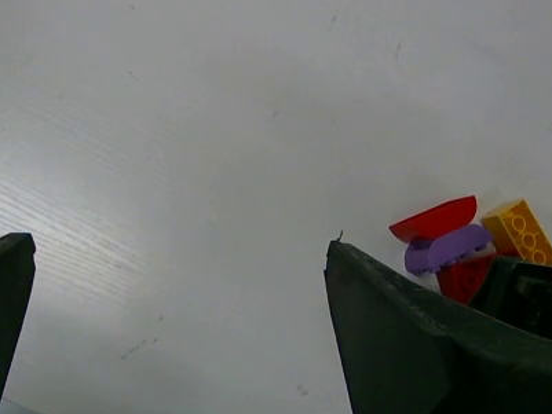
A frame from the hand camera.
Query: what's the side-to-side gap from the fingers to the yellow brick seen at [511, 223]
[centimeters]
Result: 25.9 cm right
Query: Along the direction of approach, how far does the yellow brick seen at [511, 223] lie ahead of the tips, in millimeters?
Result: Approximately 176 mm
